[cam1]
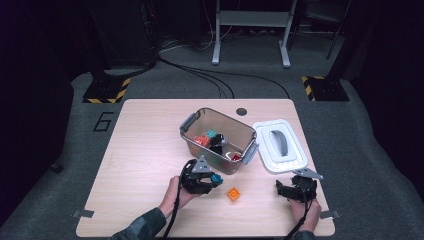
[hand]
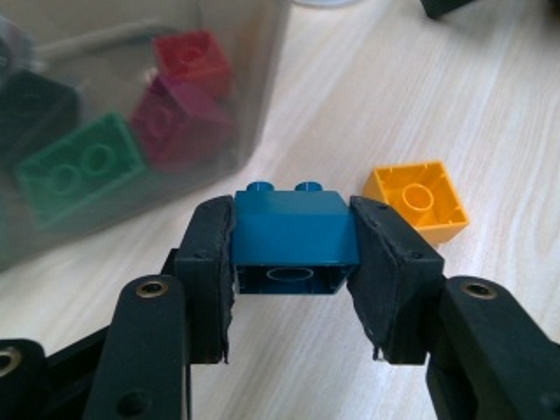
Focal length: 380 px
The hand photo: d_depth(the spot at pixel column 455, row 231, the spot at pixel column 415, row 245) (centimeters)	8
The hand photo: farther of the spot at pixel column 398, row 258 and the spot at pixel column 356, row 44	spot at pixel column 356, row 44
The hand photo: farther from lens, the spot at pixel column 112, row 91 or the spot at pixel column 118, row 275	spot at pixel column 112, row 91
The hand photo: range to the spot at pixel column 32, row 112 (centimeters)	17
